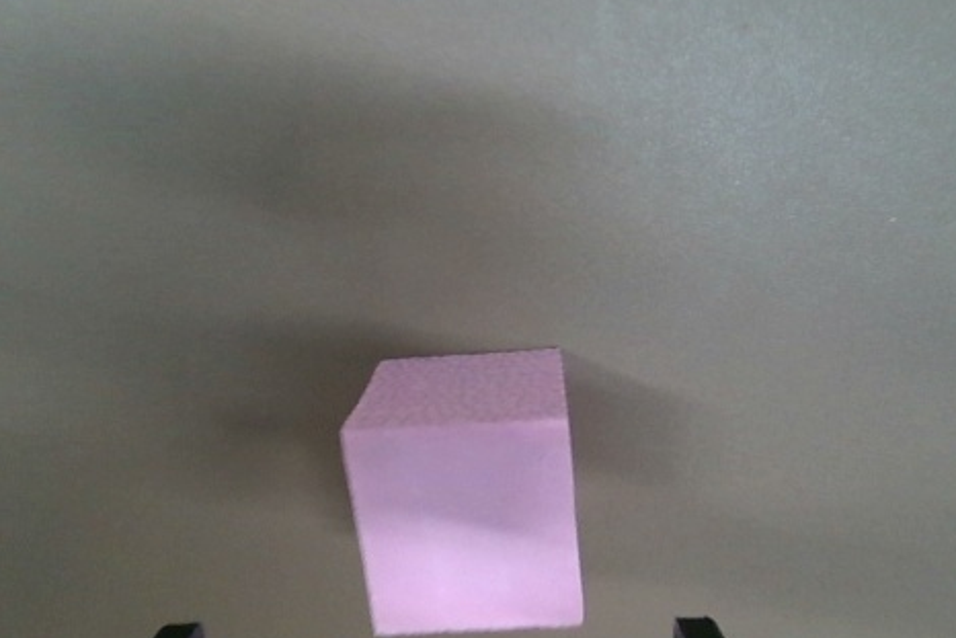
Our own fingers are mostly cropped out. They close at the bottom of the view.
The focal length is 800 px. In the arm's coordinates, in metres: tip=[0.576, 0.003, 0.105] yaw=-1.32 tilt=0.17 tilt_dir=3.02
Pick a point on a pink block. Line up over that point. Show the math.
Pink block: pixel (456, 440)
Spot straight below the gripper: (464, 514)
Gap right in the picture ~ -0.002 m
Gap up in the picture ~ 0.022 m
Picture right, in the arm's axes = (cos(yaw), sin(yaw)) = (cos(-1.32), sin(-1.32)) = (0.248, -0.969)
Picture up, in the arm's axes = (-sin(yaw), cos(yaw)) = (0.969, 0.248)
Move = gap right * picture right + gap up * picture up = -0.002 * (0.248, -0.969) + 0.022 * (0.969, 0.248) = (0.021, 0.007) m
New position = tip + move = (0.576, 0.003) + (0.021, 0.007) = (0.597, 0.010) m
Length of the move = sqrt(0.021**2 + 0.007**2) = 0.022 m
Already lined up (within 0.02 m)? 0.022 >= 0.02, so no
